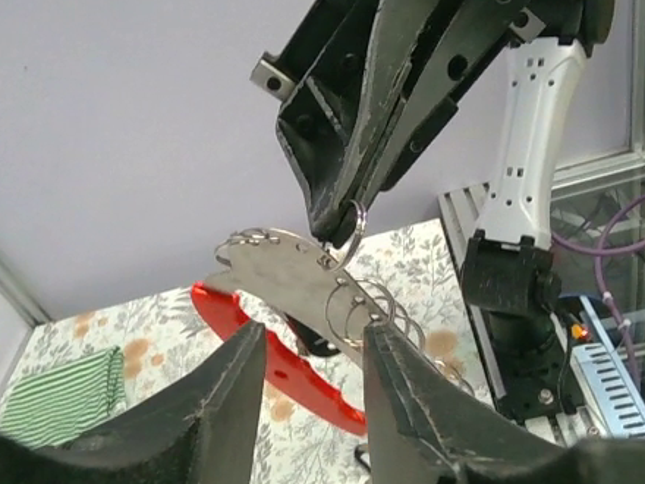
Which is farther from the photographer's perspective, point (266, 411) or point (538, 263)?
point (266, 411)

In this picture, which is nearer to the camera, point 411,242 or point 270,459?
point 270,459

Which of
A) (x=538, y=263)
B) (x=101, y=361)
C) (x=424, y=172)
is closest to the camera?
(x=538, y=263)

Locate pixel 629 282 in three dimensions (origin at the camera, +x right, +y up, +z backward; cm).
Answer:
(35.6, -4.7, -65.3)

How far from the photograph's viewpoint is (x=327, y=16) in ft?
0.75

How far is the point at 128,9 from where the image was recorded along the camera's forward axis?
0.72 m

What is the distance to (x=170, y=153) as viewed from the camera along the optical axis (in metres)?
0.84

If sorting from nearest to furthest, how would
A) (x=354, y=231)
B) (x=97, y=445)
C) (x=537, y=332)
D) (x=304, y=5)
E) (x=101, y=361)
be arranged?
(x=97, y=445), (x=354, y=231), (x=537, y=332), (x=304, y=5), (x=101, y=361)

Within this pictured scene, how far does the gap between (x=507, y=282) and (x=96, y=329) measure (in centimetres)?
66.8

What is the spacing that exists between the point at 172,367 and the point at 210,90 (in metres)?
0.38

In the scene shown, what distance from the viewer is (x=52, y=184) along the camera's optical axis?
0.87 meters

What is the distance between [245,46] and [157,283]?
0.45 meters

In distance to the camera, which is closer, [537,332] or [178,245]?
[537,332]

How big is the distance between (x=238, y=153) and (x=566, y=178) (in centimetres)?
47.8

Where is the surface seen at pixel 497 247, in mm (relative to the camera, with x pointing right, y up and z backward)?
(166, -5, -538)

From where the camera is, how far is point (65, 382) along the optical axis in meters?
0.81

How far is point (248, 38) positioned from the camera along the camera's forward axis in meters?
0.74

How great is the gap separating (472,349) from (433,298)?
0.331 ft

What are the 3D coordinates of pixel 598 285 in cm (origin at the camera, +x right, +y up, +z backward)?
(32.0, -5.0, -65.4)

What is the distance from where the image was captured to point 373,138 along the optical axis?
0.19 metres

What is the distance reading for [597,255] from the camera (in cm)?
68.2

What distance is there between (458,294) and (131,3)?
0.54 metres

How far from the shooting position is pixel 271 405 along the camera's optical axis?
0.67 meters
